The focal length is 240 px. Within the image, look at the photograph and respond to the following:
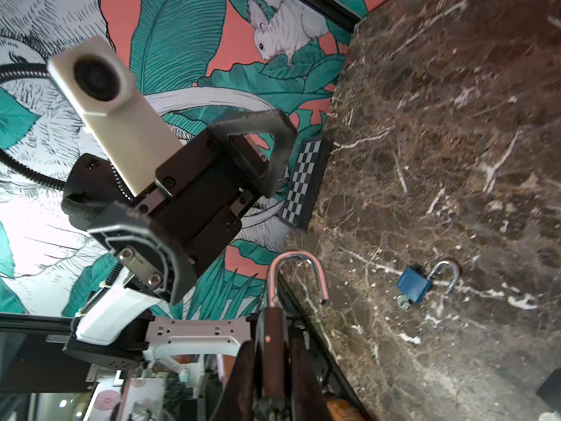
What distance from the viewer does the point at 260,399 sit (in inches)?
2.47

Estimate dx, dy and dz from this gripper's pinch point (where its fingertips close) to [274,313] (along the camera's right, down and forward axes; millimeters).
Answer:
(3, -15, 1)

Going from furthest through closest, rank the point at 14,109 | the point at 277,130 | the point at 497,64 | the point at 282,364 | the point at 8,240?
the point at 8,240
the point at 14,109
the point at 497,64
the point at 277,130
the point at 282,364

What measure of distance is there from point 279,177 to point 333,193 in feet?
1.51

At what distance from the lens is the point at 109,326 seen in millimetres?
327

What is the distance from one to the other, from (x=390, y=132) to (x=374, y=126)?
0.164ft

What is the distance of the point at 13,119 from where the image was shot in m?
0.51

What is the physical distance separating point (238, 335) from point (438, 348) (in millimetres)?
324

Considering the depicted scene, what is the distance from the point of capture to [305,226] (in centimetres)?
66.3

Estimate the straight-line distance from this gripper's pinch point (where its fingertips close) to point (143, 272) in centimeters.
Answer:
8.9

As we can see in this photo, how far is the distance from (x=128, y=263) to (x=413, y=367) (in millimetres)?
373

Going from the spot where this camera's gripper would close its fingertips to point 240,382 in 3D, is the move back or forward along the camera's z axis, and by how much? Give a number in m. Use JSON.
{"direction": "back", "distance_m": 0.026}

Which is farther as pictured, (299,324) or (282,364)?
(299,324)

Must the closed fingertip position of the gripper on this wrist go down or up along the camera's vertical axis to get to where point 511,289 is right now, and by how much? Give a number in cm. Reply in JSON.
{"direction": "down", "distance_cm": 2.5}

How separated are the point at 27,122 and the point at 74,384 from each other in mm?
705

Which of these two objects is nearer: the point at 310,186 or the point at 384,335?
the point at 384,335

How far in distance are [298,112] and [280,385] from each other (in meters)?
0.75

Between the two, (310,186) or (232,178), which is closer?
(232,178)

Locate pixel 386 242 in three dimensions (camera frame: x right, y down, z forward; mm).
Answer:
(181, 53, 414)

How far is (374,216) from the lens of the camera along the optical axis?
0.45m

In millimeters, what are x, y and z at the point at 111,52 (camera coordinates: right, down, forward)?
(-99, -86, 136)

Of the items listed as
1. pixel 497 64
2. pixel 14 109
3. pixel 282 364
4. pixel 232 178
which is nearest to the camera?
pixel 282 364

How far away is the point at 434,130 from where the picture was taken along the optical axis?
383 mm

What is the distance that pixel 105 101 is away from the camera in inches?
5.44

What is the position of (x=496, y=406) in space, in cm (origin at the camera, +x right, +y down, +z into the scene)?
(22.0, 18.7, 24.4)

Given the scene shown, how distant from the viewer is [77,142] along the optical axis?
0.56 m

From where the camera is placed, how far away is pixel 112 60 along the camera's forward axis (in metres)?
0.14
